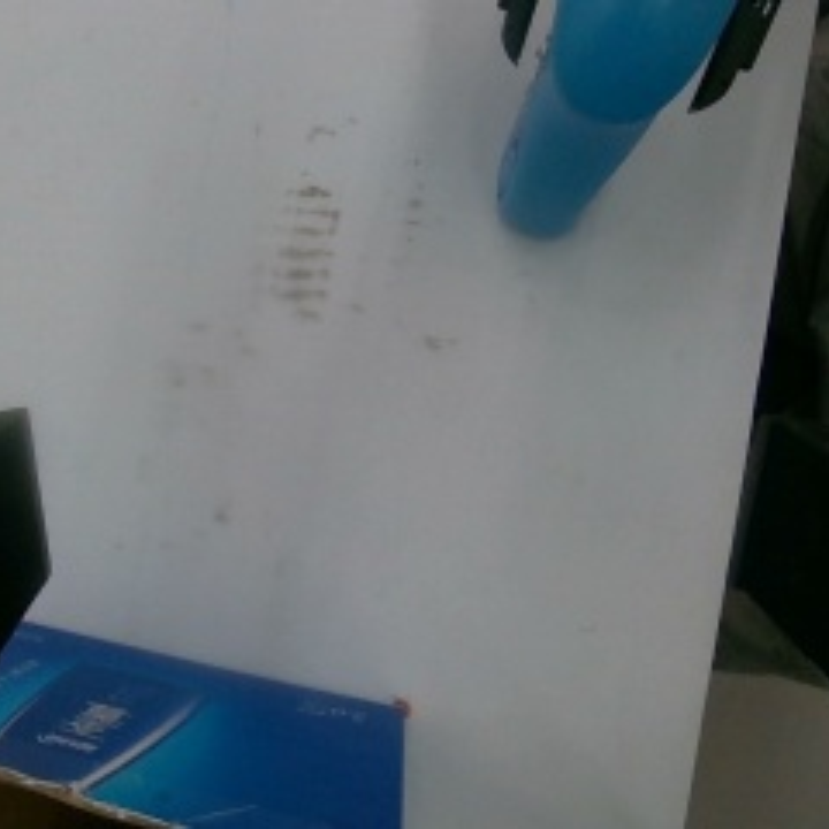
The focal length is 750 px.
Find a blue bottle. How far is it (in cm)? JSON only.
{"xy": [630, 46], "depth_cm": 22.7}
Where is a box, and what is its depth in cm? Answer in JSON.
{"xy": [115, 734], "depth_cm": 29.4}
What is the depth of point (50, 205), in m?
0.421
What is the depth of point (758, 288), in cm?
37.7
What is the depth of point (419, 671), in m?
0.385
